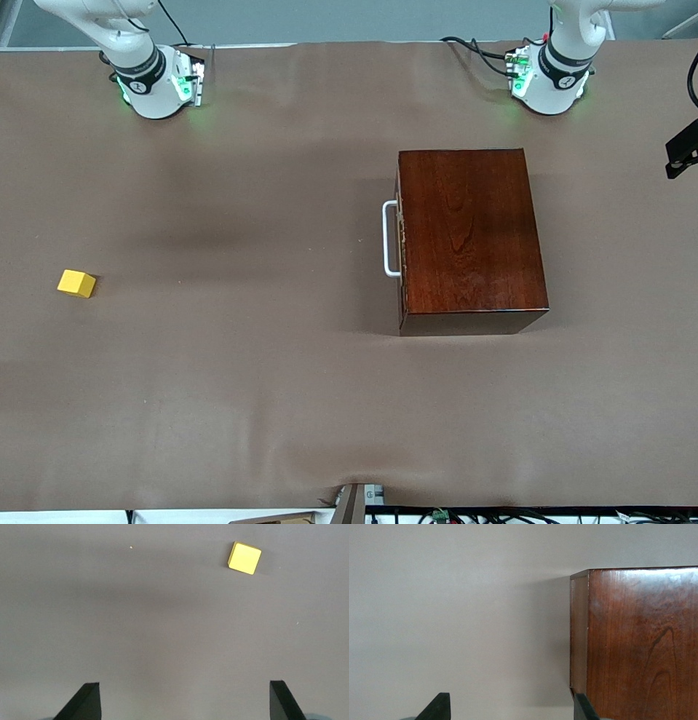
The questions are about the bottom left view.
how far to strafe and how far to raise or lower to aim at the block located at 245,558
Answer in inches. 3.6 right / 2.3 up
Quick check: fingertips to the block located at 245,558, along the approach axis, how far? Answer in inches. Digits only. 15.5
